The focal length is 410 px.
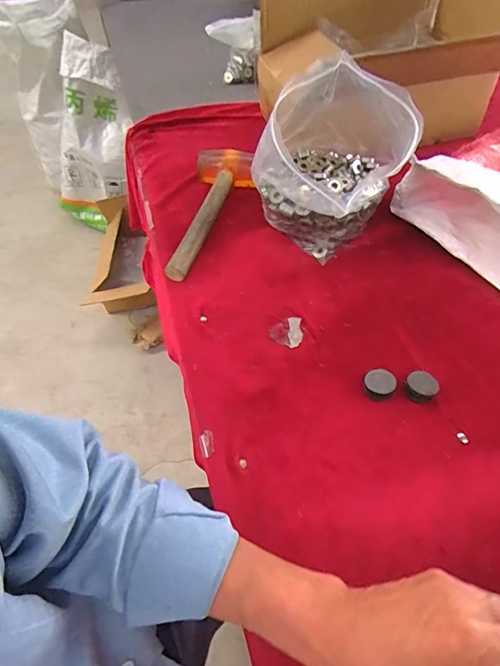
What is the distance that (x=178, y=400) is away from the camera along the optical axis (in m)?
1.264

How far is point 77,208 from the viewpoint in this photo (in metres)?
1.883

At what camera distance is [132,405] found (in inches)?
49.75

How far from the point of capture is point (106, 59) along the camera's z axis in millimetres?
1433

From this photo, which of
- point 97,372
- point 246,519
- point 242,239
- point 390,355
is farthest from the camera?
point 97,372

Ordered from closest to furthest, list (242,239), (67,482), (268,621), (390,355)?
(268,621) → (67,482) → (390,355) → (242,239)

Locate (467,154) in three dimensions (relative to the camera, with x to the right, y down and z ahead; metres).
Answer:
(0.328, -0.268, 0.622)

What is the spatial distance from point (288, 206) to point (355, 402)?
0.277 m

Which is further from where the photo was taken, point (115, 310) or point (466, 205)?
point (115, 310)

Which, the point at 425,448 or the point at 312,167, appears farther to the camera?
the point at 312,167

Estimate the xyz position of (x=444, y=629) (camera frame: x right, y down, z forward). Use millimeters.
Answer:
(108, 166, 231)

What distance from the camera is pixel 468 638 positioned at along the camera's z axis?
226 millimetres

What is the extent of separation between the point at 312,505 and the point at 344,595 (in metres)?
0.104

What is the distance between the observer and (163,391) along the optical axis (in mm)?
1275

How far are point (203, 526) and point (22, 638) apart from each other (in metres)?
0.127

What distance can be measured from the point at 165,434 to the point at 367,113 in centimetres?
100.0

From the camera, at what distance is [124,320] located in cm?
151.5

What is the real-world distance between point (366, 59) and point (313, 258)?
0.263 meters

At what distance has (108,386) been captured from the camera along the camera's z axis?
1308mm

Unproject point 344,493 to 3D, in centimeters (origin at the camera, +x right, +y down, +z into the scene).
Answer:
(9.0, 15.2, 39.1)

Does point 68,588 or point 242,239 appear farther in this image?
point 242,239

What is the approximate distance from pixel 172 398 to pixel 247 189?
0.754m

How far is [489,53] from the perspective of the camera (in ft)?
2.063
